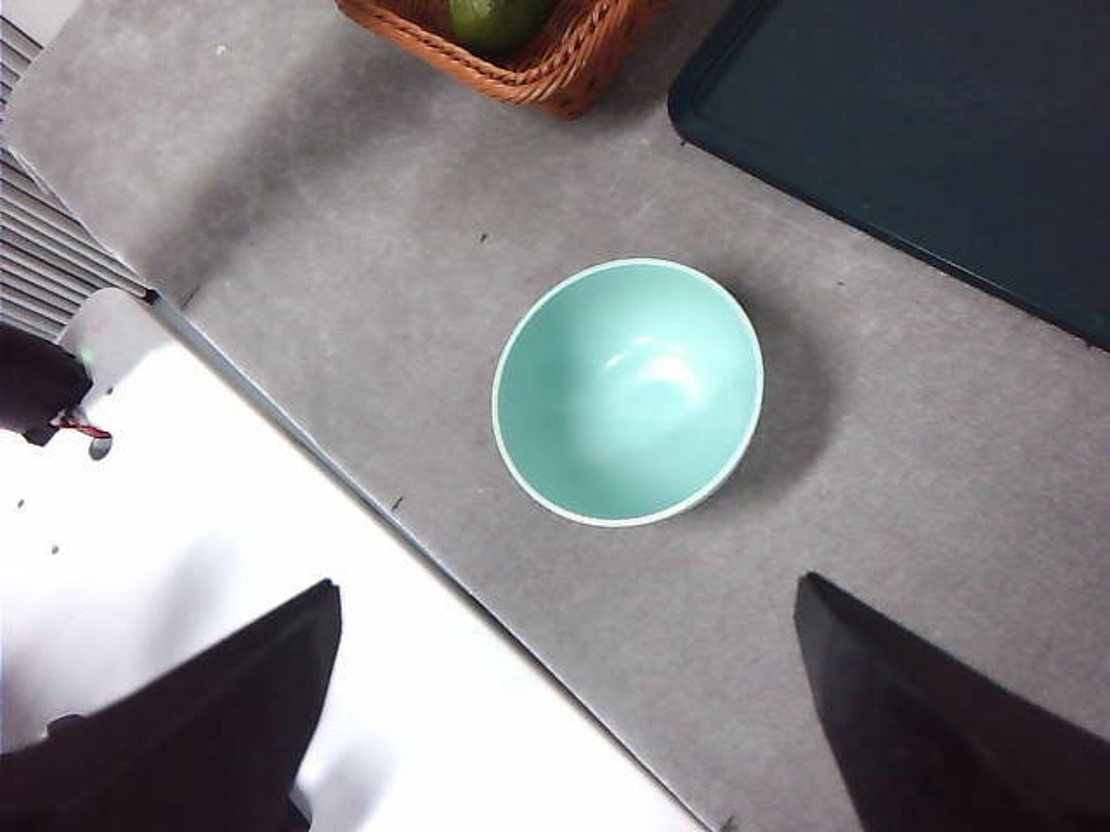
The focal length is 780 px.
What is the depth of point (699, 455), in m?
0.369
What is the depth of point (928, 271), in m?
0.359
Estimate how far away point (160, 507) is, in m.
0.476
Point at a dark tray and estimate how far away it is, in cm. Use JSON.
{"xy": [942, 125], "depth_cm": 37.4}
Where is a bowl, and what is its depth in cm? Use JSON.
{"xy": [630, 373], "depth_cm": 39.1}
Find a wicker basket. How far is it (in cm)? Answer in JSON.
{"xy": [564, 68], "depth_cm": 38.9}
